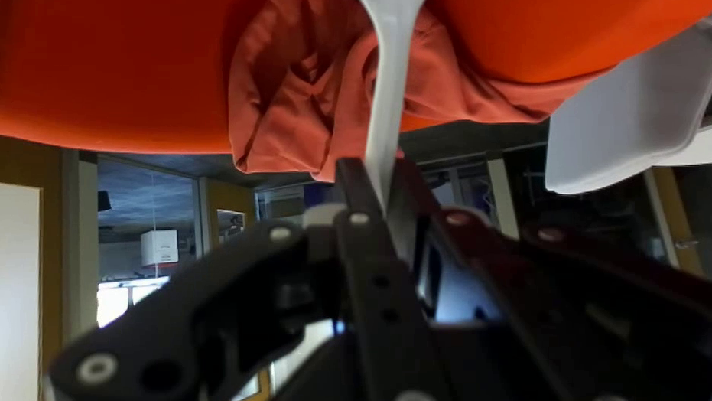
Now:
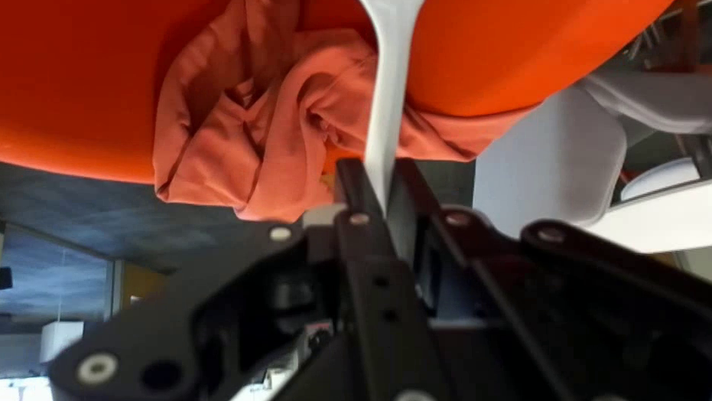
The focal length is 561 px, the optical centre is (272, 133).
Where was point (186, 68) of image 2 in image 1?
[252, 46]
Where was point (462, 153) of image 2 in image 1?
[532, 115]
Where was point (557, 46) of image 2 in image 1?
[631, 24]
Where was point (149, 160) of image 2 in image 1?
[226, 137]
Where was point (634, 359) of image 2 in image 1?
on the gripper
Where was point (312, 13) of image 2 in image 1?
out of view
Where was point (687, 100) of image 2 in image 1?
out of view
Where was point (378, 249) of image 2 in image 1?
on the gripper
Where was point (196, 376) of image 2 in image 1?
on the gripper
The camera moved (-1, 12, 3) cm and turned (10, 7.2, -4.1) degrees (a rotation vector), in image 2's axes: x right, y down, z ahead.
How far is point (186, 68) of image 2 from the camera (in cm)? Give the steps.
In image 1: (252, 46)
Lens distortion: small
Without the rotation = (252, 46) rotated by (-10, -7.2, 4.1) degrees = (184, 140)
Parallax in y = 140 - 68 = 72 px
Pixels from centre = 140 - 133 = 7 px
Depth = (focal length * move down - pixels from centre * move ahead) / parallax = (561 * 12 - 7 * 3) / 72 = (6732 - 21) / 72 = 6711 / 72 = 93.2 cm
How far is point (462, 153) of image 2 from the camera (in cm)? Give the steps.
In image 1: (532, 115)
Lens distortion: small
Without the rotation = (532, 115) rotated by (-10, -7.2, 4.1) degrees = (450, 228)
Parallax in y = 228 - 153 = 75 px
Pixels from centre = 228 - 133 = 95 px
Depth = (focal length * move down - pixels from centre * move ahead) / parallax = (561 * 12 - 95 * 3) / 75 = (6732 - 285) / 75 = 6447 / 75 = 86.0 cm
